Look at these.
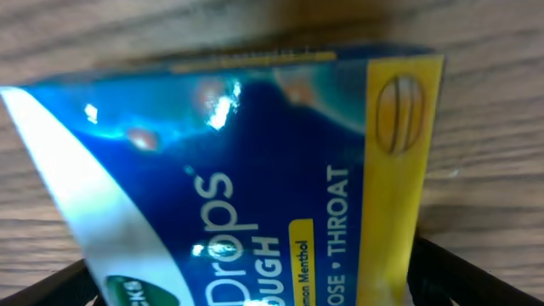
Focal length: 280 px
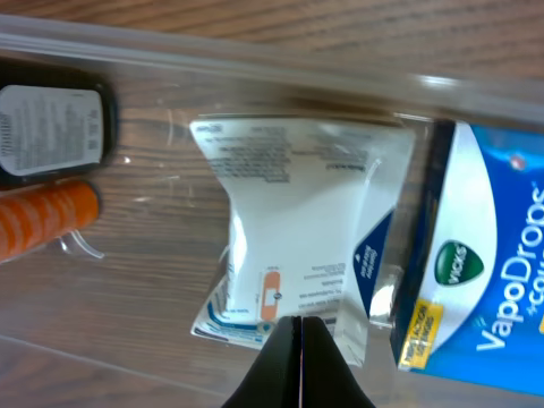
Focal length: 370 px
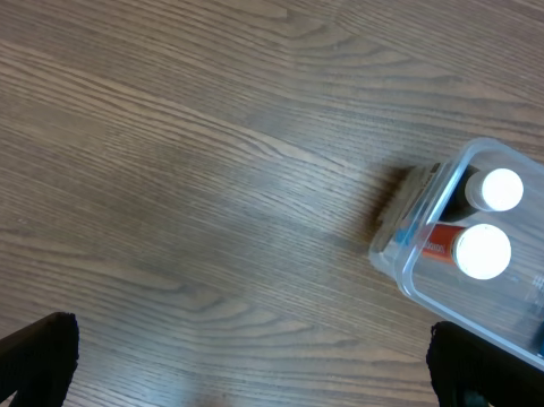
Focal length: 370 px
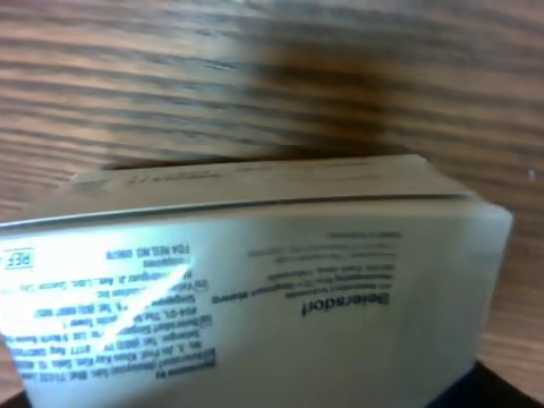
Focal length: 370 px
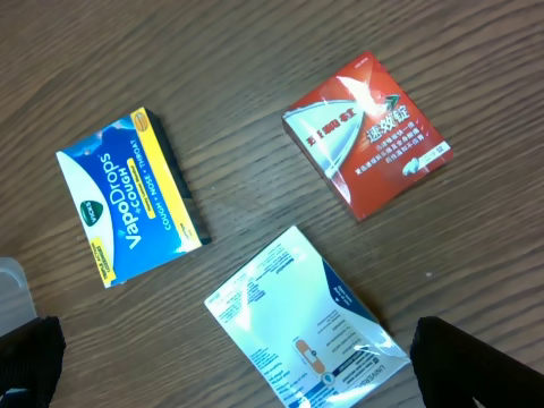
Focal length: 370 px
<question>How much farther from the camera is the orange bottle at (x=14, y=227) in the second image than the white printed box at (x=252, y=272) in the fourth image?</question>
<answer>0.107 m</answer>
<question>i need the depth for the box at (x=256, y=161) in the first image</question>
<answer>0.054 m</answer>
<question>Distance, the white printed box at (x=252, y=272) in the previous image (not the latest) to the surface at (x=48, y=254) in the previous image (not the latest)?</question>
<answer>0.030 m</answer>
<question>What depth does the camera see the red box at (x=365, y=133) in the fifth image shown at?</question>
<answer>0.242 m</answer>
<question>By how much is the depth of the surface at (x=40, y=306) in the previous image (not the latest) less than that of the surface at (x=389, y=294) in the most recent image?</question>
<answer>0.211 m</answer>
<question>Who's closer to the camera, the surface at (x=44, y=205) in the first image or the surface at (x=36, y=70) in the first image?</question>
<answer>the surface at (x=36, y=70) in the first image</answer>
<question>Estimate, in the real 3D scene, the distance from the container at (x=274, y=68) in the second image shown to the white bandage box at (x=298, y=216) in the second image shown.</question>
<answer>0.076 m</answer>
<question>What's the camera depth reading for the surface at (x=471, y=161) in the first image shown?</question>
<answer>0.082 m</answer>
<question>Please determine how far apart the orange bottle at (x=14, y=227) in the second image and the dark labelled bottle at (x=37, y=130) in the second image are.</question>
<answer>0.045 m</answer>
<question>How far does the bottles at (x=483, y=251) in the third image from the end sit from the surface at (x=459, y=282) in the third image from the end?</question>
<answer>0.169 m</answer>
